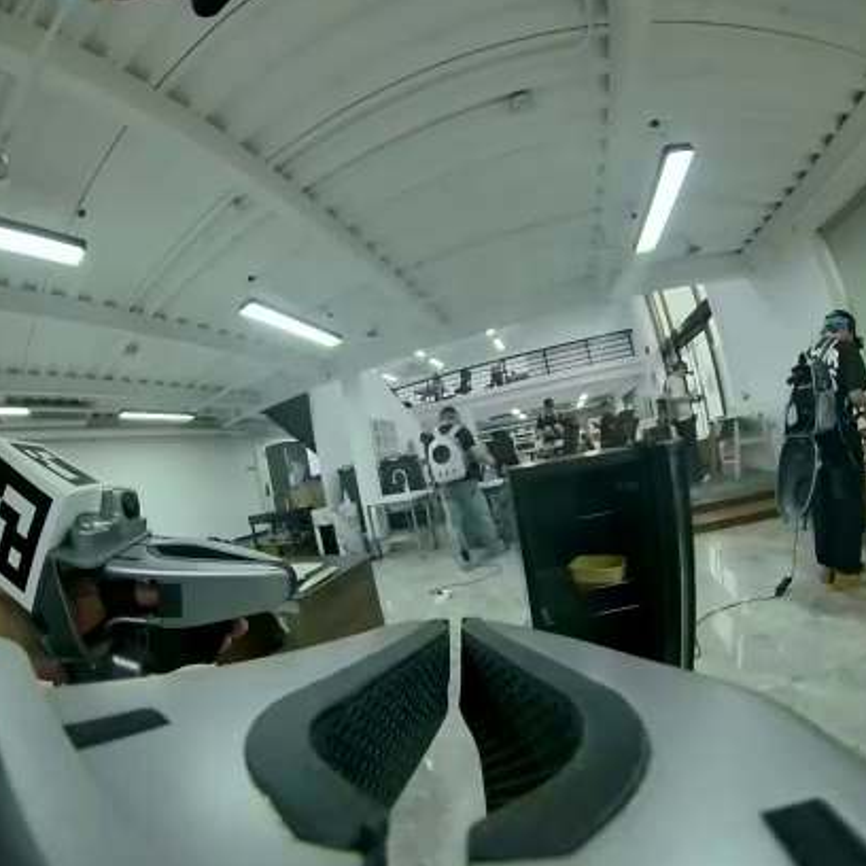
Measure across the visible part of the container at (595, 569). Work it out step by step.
Physical span ≈ 16.1 cm
Edges: (569, 572), (625, 572)
Apparent span = 625 - 569 = 56 px
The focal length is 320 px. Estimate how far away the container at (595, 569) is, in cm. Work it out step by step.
Distance = focal length * physical span / apparent span = 320 * 16.1 / 56 = 92.0 cm
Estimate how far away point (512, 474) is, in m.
0.82
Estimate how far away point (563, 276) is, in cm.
317.5
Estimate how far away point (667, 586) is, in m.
0.74
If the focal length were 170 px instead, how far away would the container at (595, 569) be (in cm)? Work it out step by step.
Distance = focal length * physical span / apparent span = 170 * 16.1 / 56 = 48.9 cm
